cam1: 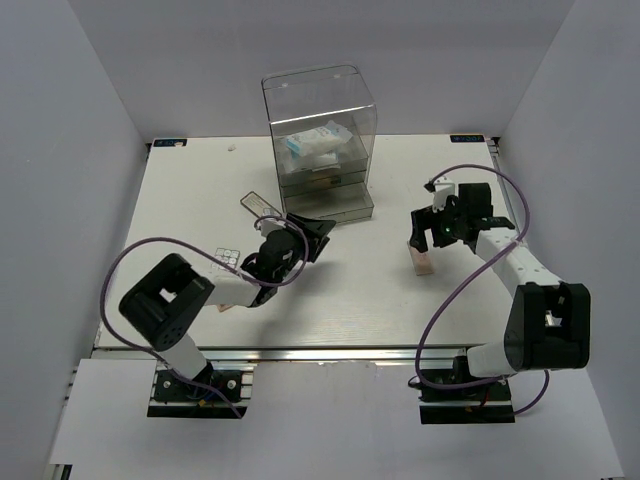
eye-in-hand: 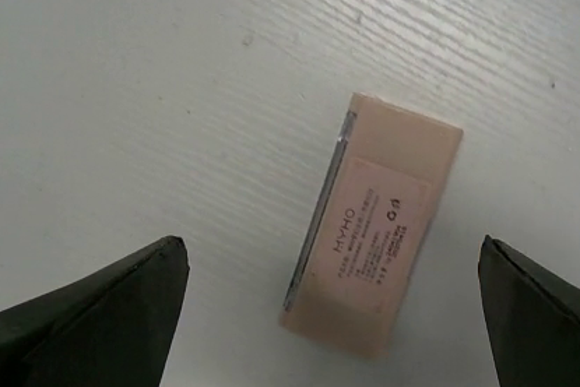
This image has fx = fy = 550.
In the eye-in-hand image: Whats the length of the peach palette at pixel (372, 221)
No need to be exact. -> 104 millimetres
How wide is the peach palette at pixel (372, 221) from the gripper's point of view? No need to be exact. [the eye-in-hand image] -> 46 millimetres
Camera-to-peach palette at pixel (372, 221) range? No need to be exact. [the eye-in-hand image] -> 223 millimetres
